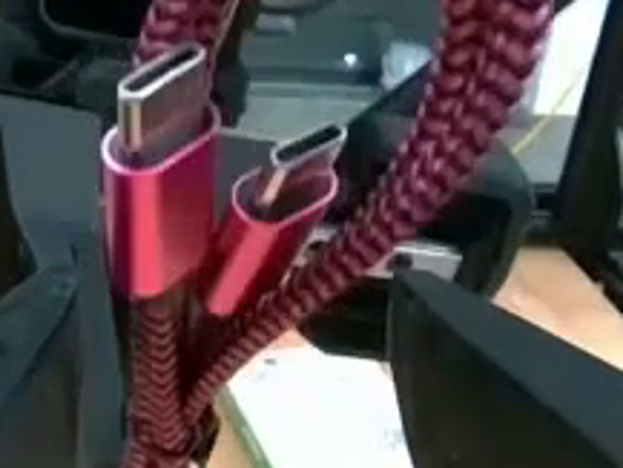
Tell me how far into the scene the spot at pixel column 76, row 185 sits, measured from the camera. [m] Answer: roughly 0.173 metres
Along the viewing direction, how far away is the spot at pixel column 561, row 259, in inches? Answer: roughly 27.5 inches
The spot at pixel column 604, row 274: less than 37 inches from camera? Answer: yep
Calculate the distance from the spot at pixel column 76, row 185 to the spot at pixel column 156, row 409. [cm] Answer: roughly 7.0 centimetres
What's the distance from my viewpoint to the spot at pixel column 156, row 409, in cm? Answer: roughly 11.6 centimetres
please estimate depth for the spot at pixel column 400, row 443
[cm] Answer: roughly 45.7 centimetres
